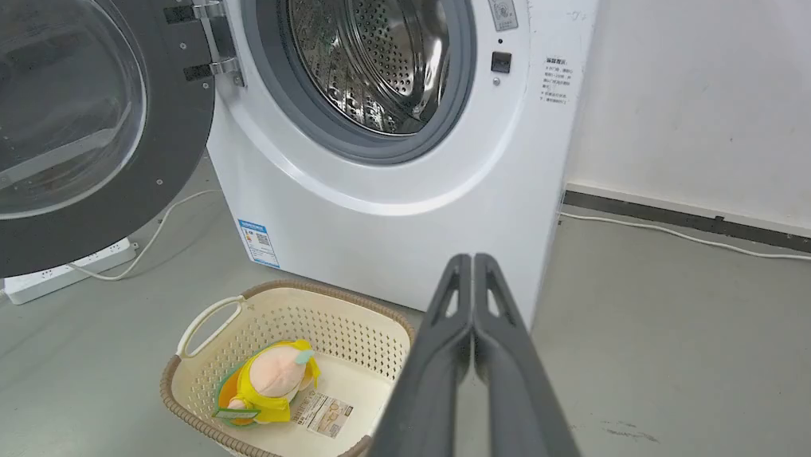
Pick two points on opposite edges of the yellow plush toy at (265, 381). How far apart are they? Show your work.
Real span ≈ 8.7 cm
Opposite edges: (247, 361), (289, 409)
Span in pixels = √((289 - 247)² + (409 - 361)²) = 64 px
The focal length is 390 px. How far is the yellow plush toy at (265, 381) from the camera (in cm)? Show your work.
Distance from the camera = focal length · real span / span in pixels = 390 · 8.7 / 64 = 53.0 cm
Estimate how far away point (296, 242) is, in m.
0.745
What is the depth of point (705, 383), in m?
0.674
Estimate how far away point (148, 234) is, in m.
0.958
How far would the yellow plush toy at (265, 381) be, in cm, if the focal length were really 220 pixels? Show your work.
Distance from the camera = focal length · real span / span in pixels = 220 · 8.7 / 64 = 29.9 cm
